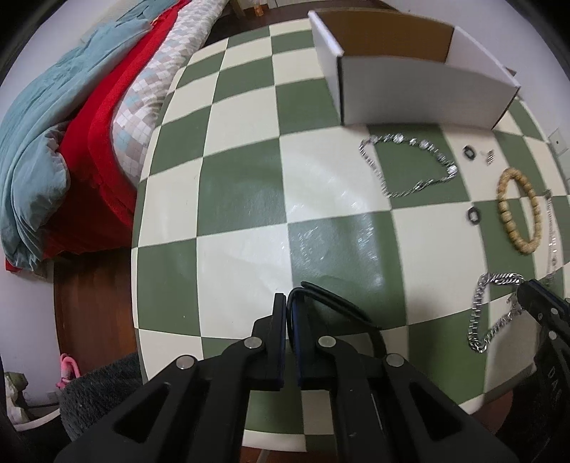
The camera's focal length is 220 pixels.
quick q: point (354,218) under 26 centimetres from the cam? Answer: Yep.
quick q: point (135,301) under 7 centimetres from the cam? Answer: Nope.
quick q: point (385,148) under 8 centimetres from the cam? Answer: Nope.
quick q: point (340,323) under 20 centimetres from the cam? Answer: Yep.
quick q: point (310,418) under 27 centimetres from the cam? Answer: Yep.
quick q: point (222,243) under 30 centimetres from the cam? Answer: Yep.
